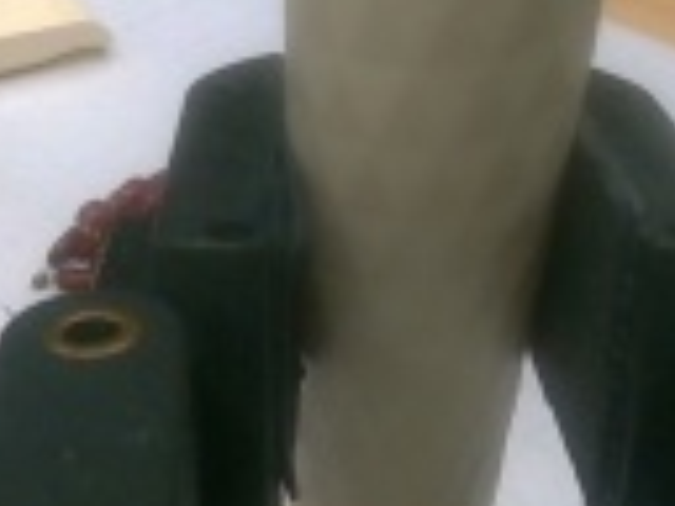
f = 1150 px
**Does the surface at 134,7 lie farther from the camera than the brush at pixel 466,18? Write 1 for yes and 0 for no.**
1

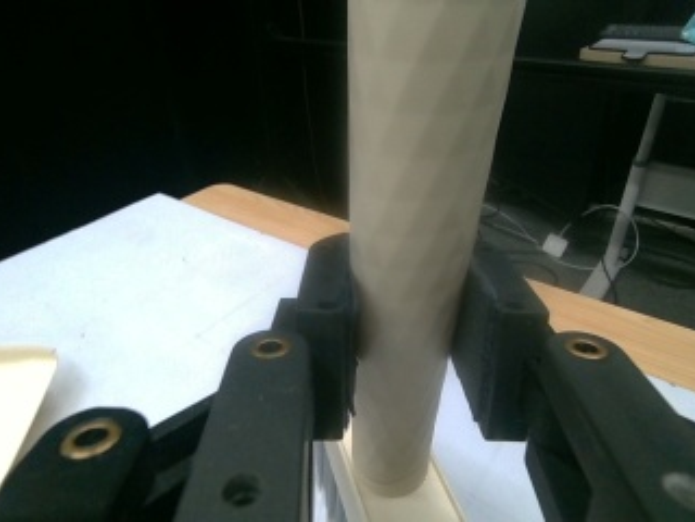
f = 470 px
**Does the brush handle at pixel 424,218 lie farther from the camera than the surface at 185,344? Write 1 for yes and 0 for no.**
0

